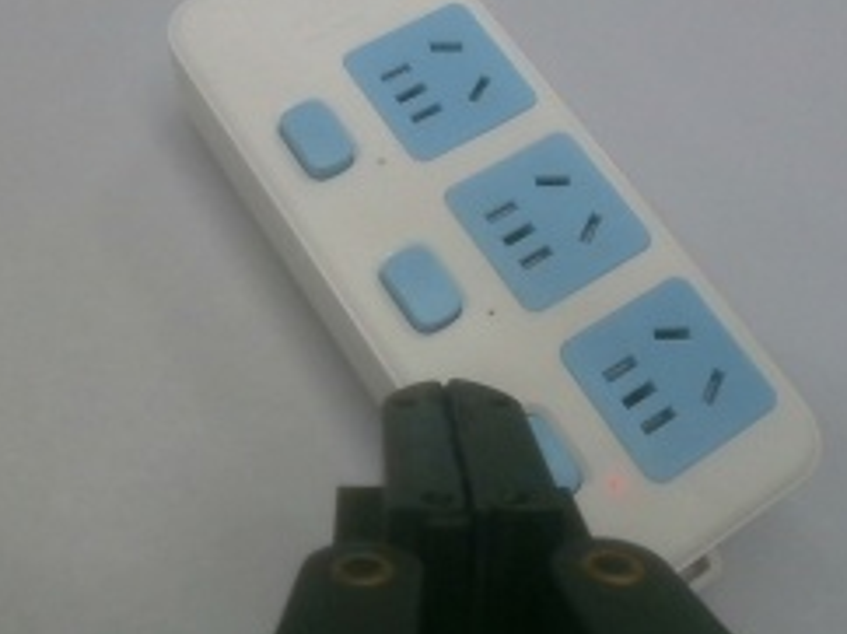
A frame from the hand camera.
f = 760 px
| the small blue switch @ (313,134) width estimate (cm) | 1.3 |
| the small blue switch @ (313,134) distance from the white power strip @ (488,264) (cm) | 4.7 |
